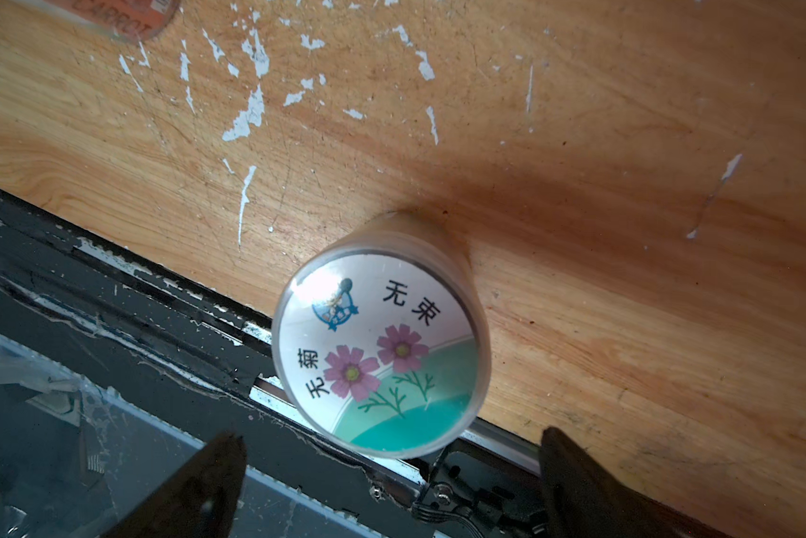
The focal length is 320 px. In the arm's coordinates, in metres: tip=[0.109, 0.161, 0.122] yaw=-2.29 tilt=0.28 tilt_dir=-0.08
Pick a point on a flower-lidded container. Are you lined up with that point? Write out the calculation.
Flower-lidded container: at (381, 351)
Spot straight below the gripper: (402, 392)
Offset right in the image ≈ -0.008 m
Offset up in the image ≈ 0.015 m
Image right, in the arm's axes = (cos(yaw), sin(yaw)) = (cos(-2.29), sin(-2.29)) = (-0.659, -0.752)
Image up, in the arm's axes = (-sin(yaw), cos(yaw)) = (0.752, -0.659)
Move = offset right × image right + offset up × image up = -0.008 × (-0.659, -0.752) + 0.015 × (0.752, -0.659) = (0.017, -0.004) m
Target = tip + move = (0.109, 0.161) + (0.017, -0.004) = (0.126, 0.157) m
Distance to move = √(0.017² + (-0.004)²) = 0.017 m
Lined up (within 0.02 m)? 0.017 < 0.02, so yes
